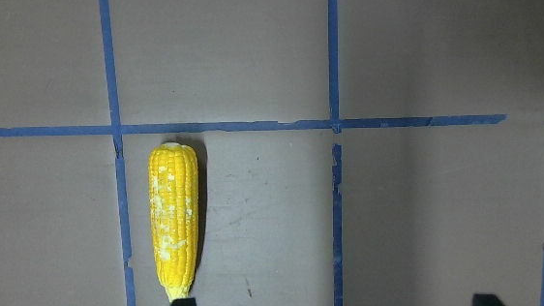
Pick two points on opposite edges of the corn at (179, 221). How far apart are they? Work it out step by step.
Physical size ~ 4.1 cm
Opposite edges: (151, 223), (197, 221)
Size in pixels = sqrt((197 - 151)**2 + (223 - 221)**2) = 46 px
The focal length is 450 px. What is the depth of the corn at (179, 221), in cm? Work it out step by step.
Distance = focal length * physical size / size in pixels = 450 * 4.1 / 46 = 40.1 cm
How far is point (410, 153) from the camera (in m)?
0.450
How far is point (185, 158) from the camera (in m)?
0.415
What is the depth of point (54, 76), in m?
0.438
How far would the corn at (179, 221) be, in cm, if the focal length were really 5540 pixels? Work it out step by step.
Distance = focal length * physical size / size in pixels = 5540 * 4.1 / 46 = 493.8 cm
